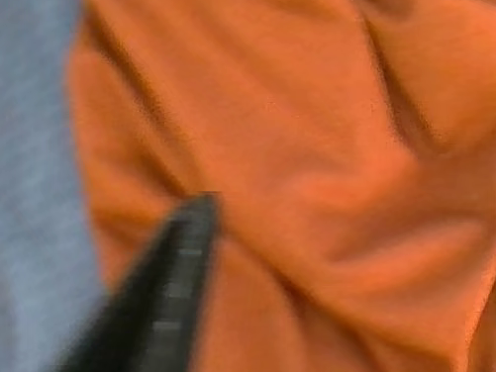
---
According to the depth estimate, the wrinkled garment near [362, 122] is 24.7 cm from the camera.
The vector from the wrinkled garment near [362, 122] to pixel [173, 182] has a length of 7.7 cm.
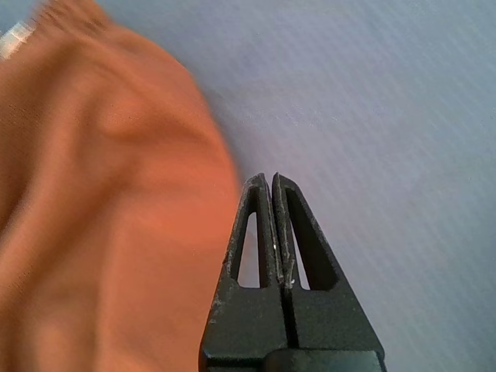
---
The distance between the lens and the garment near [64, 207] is 17.0 cm.
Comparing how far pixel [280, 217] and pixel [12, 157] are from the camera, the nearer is pixel [280, 217].
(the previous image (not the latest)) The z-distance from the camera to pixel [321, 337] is 26.4 cm.
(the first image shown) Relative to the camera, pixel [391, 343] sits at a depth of 25.4 cm.
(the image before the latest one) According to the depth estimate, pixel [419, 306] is 24.0 cm from the camera.
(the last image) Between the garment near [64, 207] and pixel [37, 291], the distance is 5.0 cm.
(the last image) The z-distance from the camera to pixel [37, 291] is 17.6 cm.
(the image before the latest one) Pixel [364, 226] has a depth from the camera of 24.9 cm.
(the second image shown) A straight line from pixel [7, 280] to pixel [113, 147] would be 8.6 cm long.
